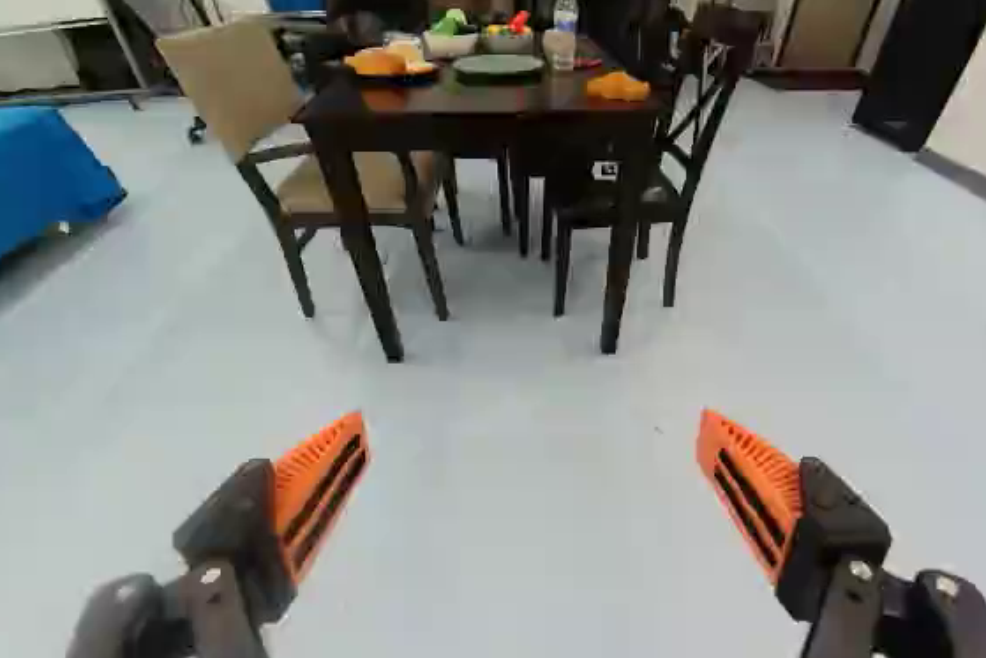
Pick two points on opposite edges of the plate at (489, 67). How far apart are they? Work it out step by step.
Physical span ≈ 22.8 cm
Endpoints: (454, 67), (542, 67)
Apparent span = 542 − 454 = 88 px
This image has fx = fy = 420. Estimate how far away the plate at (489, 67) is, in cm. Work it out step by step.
Depth = focal length × physical span ÷ apparent span = 420 × 22.8 ÷ 88 = 108.8 cm
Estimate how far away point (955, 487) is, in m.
0.990
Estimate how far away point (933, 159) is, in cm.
247.5
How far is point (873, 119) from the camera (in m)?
2.877
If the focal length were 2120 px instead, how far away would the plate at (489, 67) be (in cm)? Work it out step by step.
Depth = focal length × physical span ÷ apparent span = 2120 × 22.8 ÷ 88 = 549.3 cm
